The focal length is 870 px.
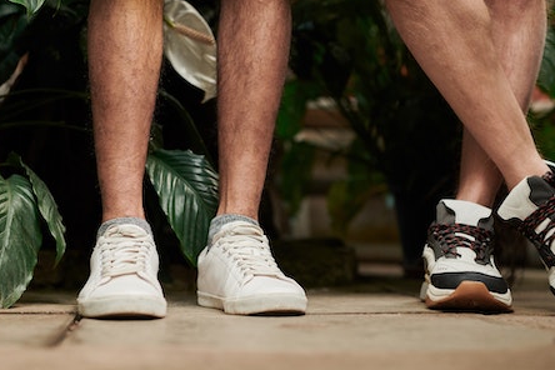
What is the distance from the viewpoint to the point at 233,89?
1.40m

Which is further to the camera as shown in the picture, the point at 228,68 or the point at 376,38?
the point at 376,38

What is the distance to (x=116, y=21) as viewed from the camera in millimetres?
1312

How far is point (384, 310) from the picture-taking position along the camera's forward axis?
1331 mm

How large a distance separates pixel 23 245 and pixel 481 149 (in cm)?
74

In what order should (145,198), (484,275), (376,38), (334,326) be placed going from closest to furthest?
(334,326) → (484,275) → (145,198) → (376,38)

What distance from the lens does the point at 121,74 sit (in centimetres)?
132

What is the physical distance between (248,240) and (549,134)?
1.43m

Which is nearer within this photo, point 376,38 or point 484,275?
point 484,275

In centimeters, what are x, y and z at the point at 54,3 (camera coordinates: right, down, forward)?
(-44, -36, 171)

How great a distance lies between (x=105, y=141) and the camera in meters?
1.33

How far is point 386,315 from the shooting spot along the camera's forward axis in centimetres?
123

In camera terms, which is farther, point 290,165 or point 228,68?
point 290,165

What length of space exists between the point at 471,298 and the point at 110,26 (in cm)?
68

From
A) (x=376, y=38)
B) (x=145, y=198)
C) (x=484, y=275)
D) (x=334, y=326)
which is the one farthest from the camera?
(x=376, y=38)

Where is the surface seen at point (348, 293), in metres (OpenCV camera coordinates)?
(0.14, 0.22, 1.75)

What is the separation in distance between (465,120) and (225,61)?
0.39 meters

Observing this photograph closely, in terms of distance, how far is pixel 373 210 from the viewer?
3.68 metres

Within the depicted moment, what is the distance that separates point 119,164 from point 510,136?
597 mm

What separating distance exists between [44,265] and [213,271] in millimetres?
626

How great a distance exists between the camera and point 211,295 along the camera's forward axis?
1.33 m

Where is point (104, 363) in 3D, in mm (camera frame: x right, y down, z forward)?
(-150, 154, 756)

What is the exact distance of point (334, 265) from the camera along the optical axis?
2054 mm
